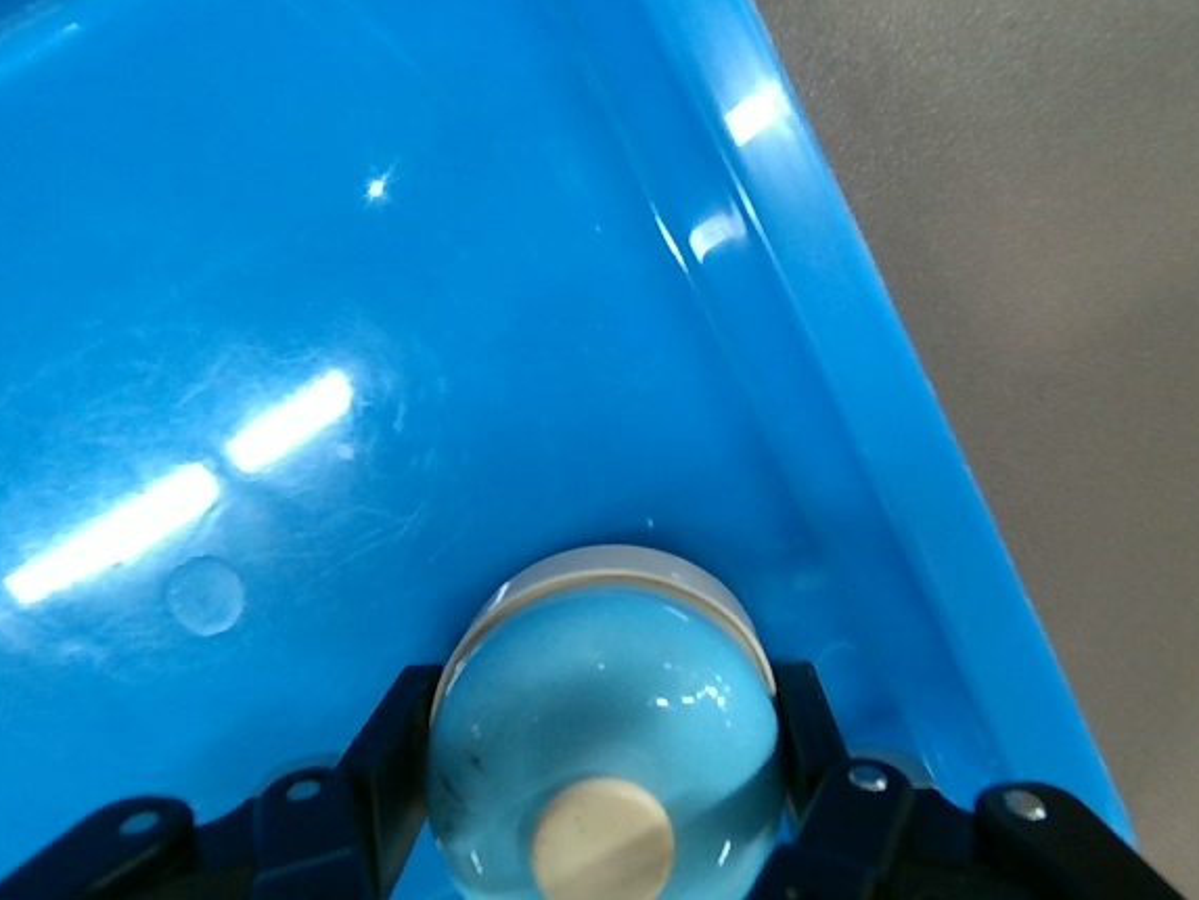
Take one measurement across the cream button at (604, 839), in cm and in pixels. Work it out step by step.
Physical span ≈ 2.0 cm
Opposite edges: (534, 839), (672, 839)
Span in pixels = 672 − 534 = 138 px
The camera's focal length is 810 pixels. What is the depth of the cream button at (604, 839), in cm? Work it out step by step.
Distance = focal length × physical span / span in pixels = 810 × 2.0 / 138 = 11.7 cm
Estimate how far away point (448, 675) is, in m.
0.14
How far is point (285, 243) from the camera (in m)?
0.15
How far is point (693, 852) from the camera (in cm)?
12.0
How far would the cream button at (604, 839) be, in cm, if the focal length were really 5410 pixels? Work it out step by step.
Distance = focal length × physical span / span in pixels = 5410 × 2.0 / 138 = 78.4 cm
